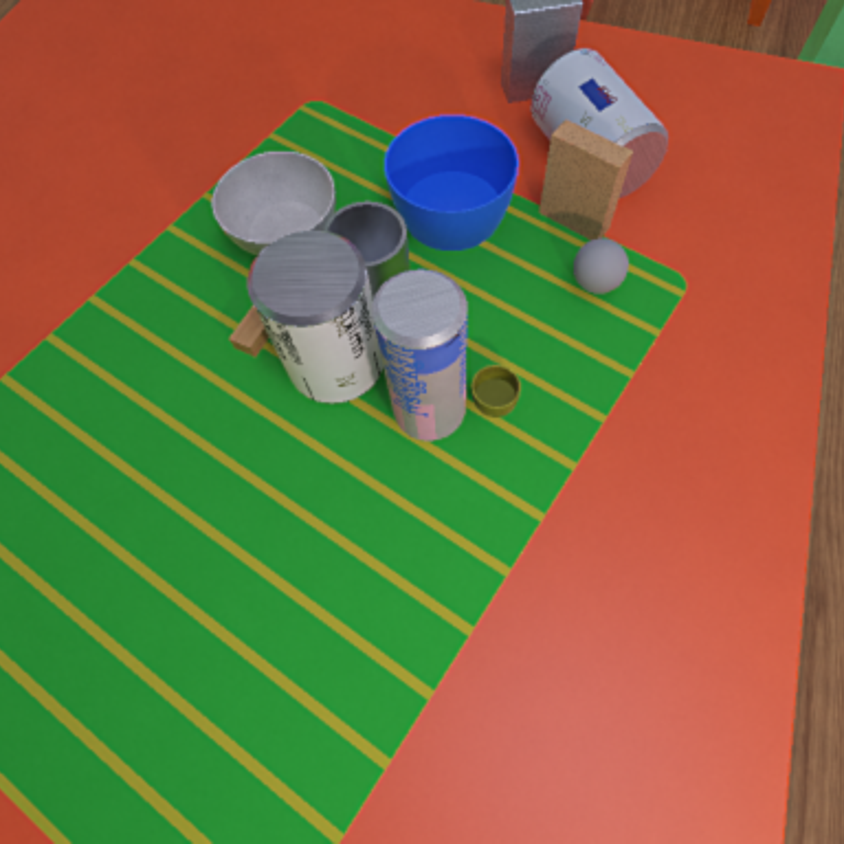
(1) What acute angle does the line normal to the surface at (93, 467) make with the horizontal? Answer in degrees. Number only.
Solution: 90
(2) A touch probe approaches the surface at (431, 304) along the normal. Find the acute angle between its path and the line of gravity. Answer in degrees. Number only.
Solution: 0
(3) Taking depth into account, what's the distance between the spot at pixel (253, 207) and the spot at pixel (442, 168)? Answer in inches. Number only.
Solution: 7
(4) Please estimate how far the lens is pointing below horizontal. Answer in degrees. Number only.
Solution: 65
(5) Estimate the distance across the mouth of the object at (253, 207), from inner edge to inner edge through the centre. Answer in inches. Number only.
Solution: 4
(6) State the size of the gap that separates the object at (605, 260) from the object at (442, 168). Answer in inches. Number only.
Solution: 3
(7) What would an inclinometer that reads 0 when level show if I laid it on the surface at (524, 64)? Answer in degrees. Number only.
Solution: 90
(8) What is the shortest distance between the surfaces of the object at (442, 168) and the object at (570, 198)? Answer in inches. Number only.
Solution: 1
